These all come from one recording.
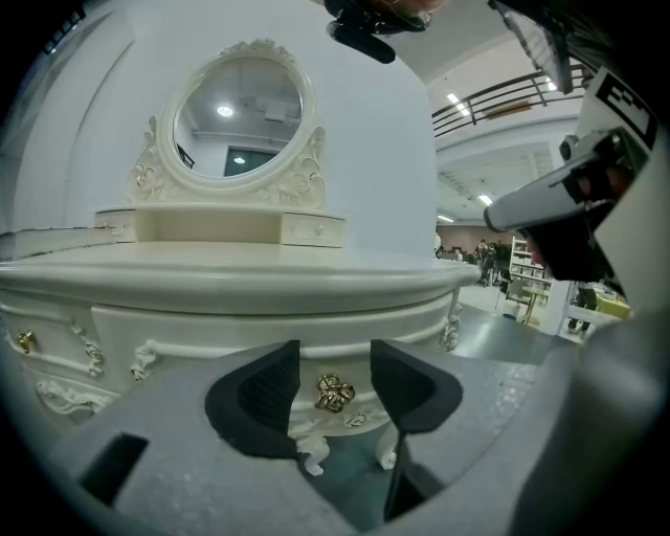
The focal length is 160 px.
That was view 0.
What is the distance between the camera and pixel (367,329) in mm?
105 millimeters

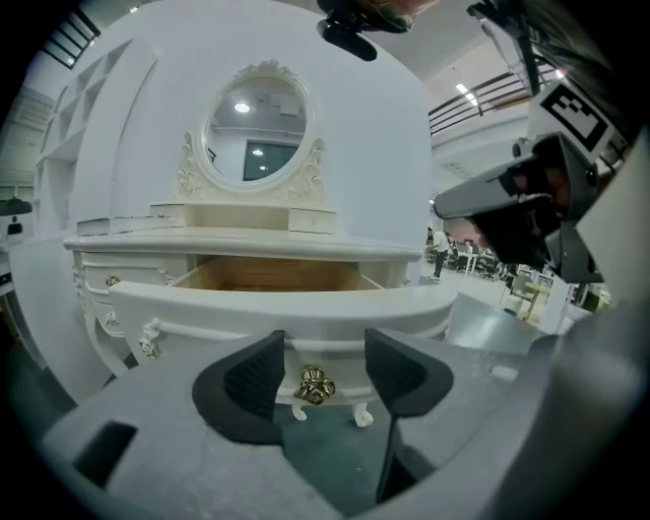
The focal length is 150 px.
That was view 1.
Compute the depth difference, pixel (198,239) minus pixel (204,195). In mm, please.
-282 millimeters

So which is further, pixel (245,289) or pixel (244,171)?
pixel (244,171)

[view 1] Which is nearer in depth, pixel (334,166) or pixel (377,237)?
pixel (334,166)

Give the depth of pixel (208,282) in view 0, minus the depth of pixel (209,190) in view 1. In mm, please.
-416 millimeters

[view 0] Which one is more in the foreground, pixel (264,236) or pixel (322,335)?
pixel (322,335)

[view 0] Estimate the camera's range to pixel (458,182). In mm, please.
3473 millimeters

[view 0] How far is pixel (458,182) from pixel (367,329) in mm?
5327 millimeters

